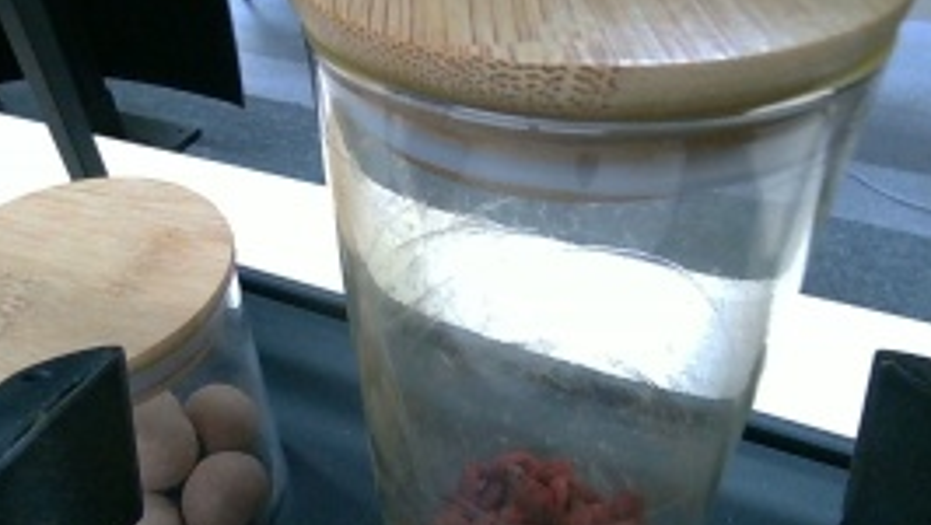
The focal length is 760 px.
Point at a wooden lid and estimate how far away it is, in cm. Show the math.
Location: (607, 12)
Edges: (299, 10), (904, 10)
Size in pixels = 904 − 299 = 605 px
True size ≈ 5.6 cm
Depth = focal length × true size ÷ size in pixels = 760 × 5.6 ÷ 605 = 7.0 cm
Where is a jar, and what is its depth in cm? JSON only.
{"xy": [92, 264], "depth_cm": 15.9}
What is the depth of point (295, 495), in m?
0.219
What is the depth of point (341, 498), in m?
0.217
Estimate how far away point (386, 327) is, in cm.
9.9
